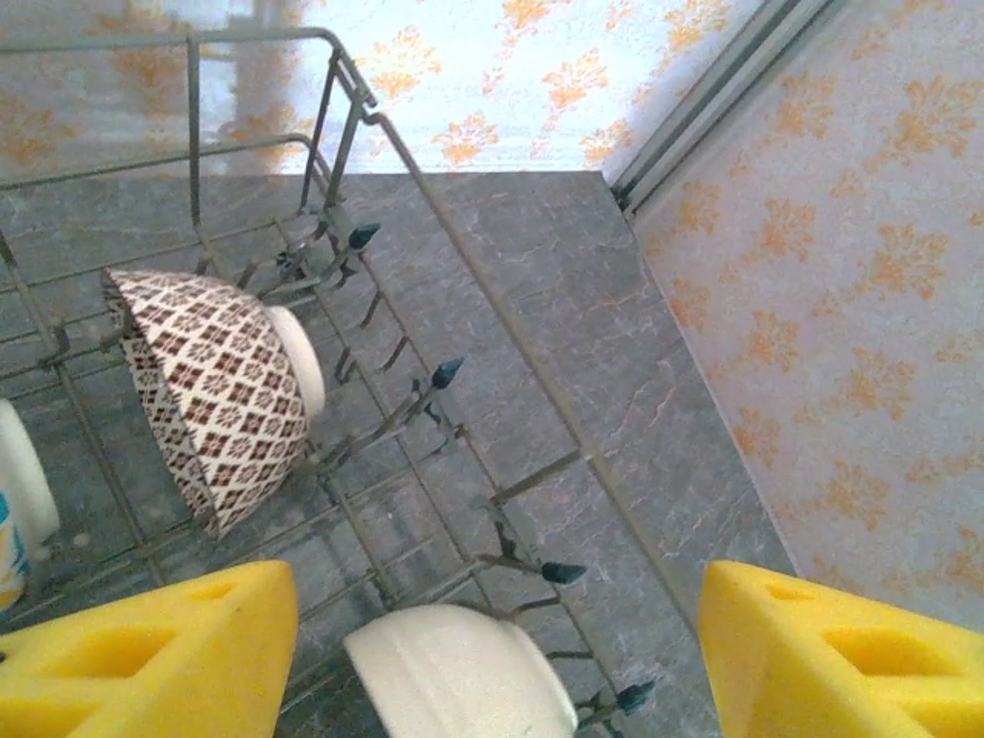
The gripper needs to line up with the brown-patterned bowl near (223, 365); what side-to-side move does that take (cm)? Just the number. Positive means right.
-9.5
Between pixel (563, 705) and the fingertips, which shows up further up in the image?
the fingertips
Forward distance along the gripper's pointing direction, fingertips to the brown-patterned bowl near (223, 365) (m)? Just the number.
0.118
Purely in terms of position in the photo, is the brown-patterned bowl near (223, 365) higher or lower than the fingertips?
higher
